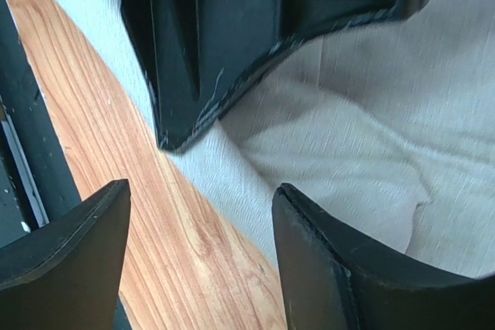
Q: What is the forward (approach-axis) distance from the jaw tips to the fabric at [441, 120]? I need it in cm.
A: 5 centimeters.
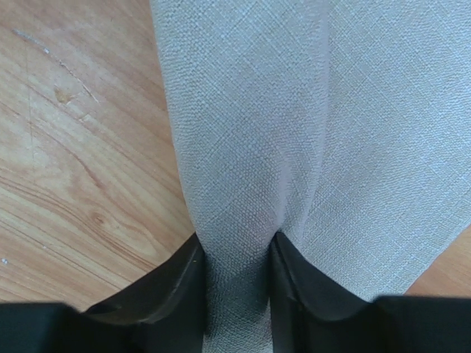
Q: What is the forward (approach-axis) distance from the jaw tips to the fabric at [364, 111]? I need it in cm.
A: 4 centimeters.
